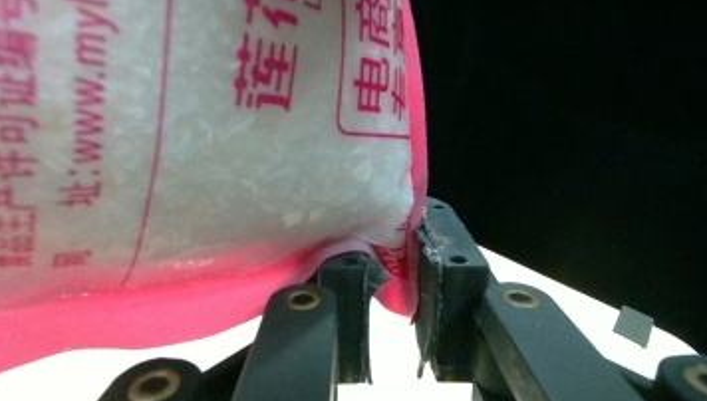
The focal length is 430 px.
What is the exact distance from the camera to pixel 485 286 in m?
0.08

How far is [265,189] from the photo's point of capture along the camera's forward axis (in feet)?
0.24

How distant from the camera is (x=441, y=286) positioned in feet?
0.25

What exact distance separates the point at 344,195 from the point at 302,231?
0.01 meters

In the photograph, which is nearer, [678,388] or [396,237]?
[678,388]

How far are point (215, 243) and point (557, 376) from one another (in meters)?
0.06

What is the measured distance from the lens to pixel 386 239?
0.297 ft

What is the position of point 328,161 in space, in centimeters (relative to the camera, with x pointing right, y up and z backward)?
(-0.4, 0.7, -7.7)

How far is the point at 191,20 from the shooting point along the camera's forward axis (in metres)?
0.06

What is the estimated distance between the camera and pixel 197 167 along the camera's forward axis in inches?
2.56

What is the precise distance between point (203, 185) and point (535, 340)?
54 mm

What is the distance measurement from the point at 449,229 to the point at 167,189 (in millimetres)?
56

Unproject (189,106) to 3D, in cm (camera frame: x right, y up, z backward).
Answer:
(-2.3, 1.3, -6.0)

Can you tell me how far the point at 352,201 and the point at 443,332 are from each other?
3.0 cm

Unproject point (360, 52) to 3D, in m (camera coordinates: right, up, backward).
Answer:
(0.001, 0.025, -0.072)

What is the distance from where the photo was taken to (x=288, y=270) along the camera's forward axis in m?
0.09

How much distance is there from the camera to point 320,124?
0.07 m

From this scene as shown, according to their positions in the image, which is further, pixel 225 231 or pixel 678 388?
pixel 225 231

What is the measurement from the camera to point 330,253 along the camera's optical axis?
3.44 inches

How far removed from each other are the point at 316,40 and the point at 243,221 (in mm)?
32
